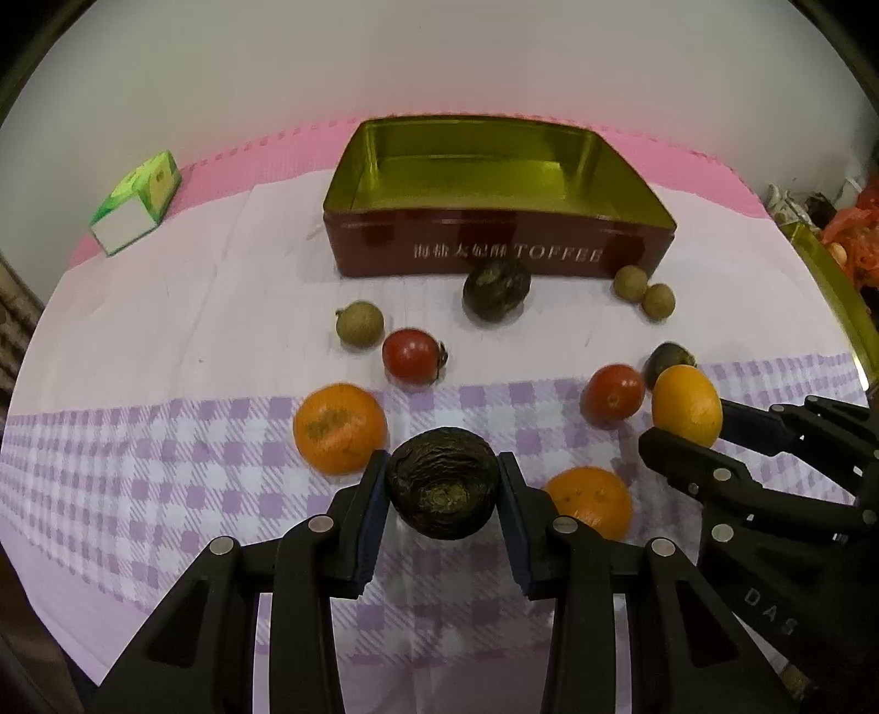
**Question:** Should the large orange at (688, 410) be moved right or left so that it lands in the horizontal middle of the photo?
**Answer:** Left

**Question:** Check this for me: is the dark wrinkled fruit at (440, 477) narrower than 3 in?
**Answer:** Yes

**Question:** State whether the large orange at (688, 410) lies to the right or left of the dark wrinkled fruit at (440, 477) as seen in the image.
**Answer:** Right

